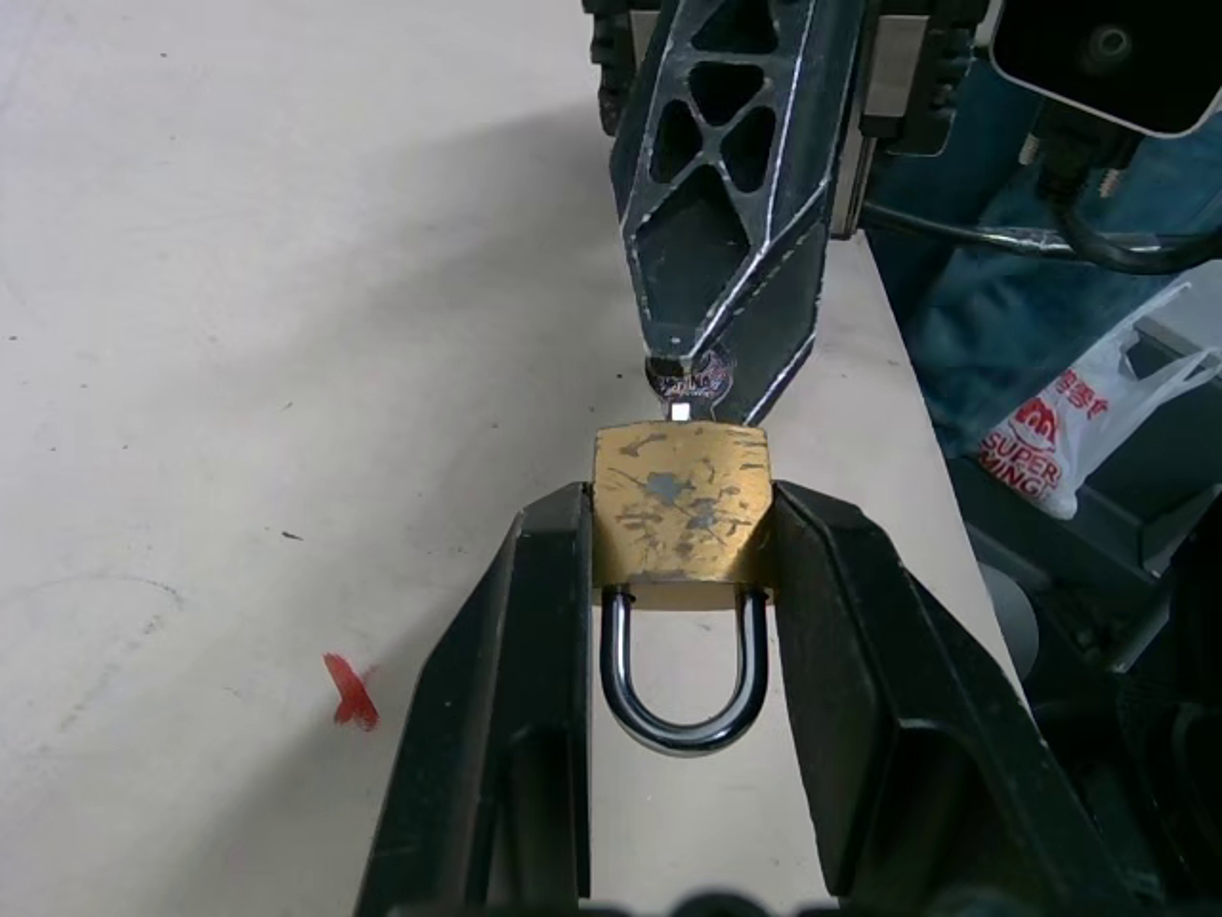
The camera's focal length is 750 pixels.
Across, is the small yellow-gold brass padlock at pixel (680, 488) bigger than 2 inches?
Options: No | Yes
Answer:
No
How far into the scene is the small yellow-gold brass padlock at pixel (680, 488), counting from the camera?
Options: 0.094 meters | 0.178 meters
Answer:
0.094 meters
